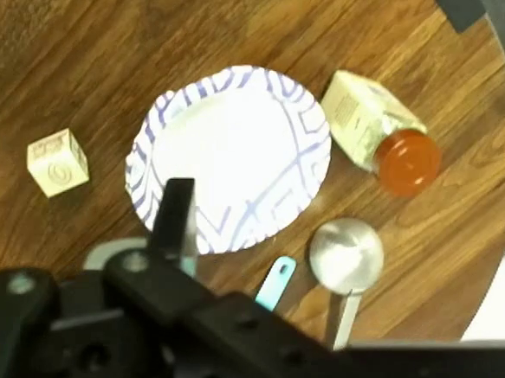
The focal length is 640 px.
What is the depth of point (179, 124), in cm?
45.0
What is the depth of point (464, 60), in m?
0.509
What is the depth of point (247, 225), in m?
0.490
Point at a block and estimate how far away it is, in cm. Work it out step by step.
Pixel: (55, 154)
Endpoints: (31, 174), (82, 152)
Span in the image = sqrt((82 - 31)^2 + (174 - 152)^2) = 56 px
Real span ≈ 3.6 cm
Depth = focal length * real span / span in the image = 640 * 3.6 / 56 = 41.1 cm
